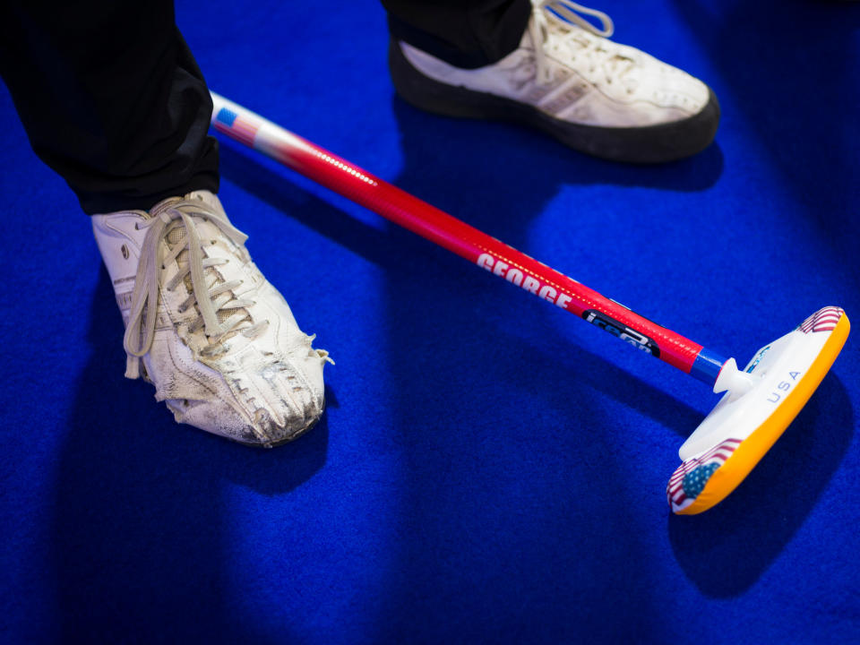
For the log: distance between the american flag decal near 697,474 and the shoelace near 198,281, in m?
0.401 m
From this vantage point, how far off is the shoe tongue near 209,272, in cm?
76.8 cm
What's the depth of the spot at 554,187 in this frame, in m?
0.901 m
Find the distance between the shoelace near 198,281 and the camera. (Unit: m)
0.749 m
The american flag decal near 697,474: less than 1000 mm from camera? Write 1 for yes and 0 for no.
1
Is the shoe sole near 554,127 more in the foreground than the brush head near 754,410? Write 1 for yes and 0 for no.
0
